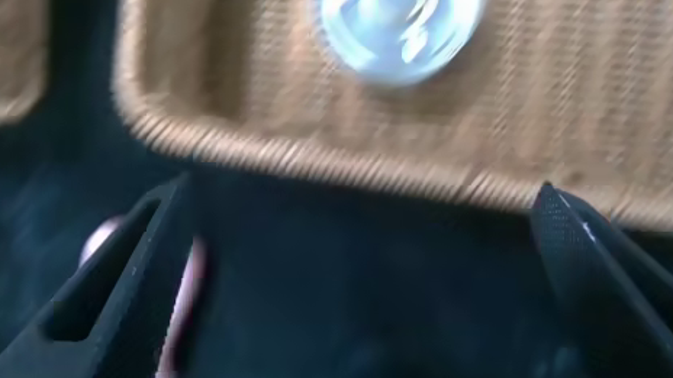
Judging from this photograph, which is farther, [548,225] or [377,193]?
[377,193]

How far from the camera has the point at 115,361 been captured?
0.258 feet

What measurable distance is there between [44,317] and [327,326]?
17.9cm

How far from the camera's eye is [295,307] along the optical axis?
24.7 centimetres

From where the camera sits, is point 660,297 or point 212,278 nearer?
point 660,297

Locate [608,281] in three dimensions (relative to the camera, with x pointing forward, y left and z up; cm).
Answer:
(9.3, -5.4, -1.9)

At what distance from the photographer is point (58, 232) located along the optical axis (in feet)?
0.830

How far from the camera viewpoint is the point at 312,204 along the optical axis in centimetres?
24.4

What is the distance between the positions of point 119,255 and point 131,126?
168mm

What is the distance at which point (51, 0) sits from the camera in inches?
9.67

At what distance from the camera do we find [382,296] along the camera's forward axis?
9.61 inches

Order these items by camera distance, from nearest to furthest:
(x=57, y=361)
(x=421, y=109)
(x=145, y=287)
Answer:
1. (x=57, y=361)
2. (x=145, y=287)
3. (x=421, y=109)

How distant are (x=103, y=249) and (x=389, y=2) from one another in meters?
0.147

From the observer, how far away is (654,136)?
0.742ft

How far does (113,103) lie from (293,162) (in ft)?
0.421

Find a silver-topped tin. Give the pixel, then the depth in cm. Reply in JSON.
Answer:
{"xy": [401, 7], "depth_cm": 19.2}

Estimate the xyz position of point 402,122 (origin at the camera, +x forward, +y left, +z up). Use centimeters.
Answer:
(23.5, -3.2, 3.2)

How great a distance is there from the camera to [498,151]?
0.763 ft
